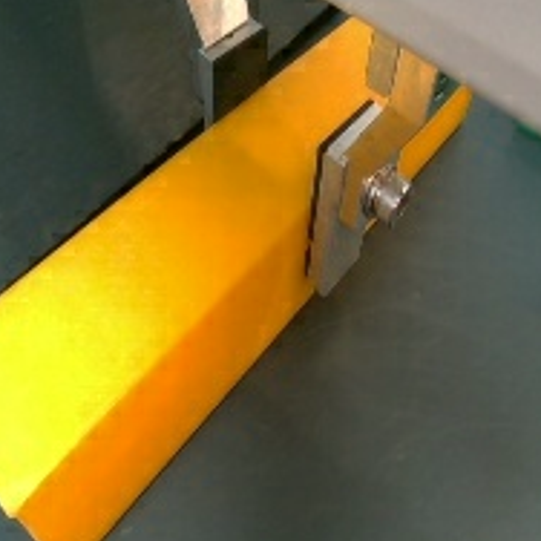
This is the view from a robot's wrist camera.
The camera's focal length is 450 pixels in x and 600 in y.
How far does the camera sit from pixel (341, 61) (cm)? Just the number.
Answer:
15.4
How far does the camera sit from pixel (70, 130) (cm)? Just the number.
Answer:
16.0
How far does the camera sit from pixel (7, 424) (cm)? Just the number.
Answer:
8.5
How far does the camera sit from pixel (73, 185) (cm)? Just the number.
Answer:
15.9
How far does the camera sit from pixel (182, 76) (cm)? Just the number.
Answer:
19.0
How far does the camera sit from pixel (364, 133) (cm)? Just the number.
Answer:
10.8
